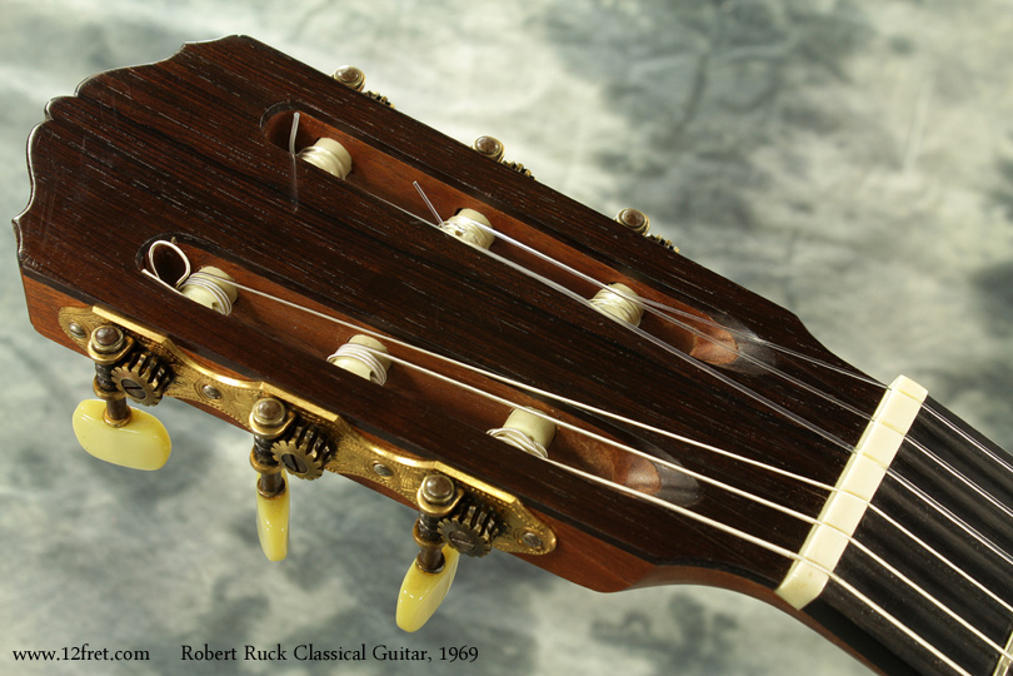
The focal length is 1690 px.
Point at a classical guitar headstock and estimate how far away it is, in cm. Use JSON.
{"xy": [423, 332], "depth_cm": 33.2}
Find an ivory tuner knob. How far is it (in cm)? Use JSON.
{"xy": [121, 437], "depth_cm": 33.9}
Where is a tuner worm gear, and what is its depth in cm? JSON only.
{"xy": [304, 451], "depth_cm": 31.8}
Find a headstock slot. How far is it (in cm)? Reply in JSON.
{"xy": [423, 386], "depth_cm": 34.2}
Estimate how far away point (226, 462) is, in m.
0.433
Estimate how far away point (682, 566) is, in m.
0.319
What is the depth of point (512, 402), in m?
0.332
